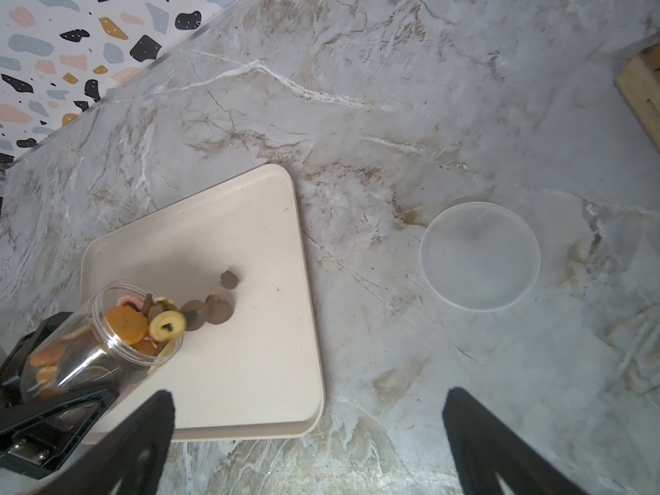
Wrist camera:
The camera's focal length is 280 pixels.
Is the surface at (163, 54) more in the foreground than the surface at (506, 176)?
No
What distance is there between the surface at (561, 204) and the surface at (402, 425) (cm)? Leave out the unit.
21.0
Estimate the distance that separates the surface at (506, 176) and the surface at (283, 352). [cm] Leave out the unit.
25.7
depth from camera for the surface at (561, 204)
[cm] Leave out the unit.
23.2
Judge whether the surface at (239, 64) lies more than 56 cm away from the camera.
No
What is the depth value of the surface at (369, 260) (cm)? Leave out the unit.
27.4
Taking depth into account, what's the distance between the surface at (369, 260) and the surface at (239, 64) (cm)? Leave out the unit.
32.3
Camera distance of the surface at (402, 425) (cm)? Leave out the unit.
24.1
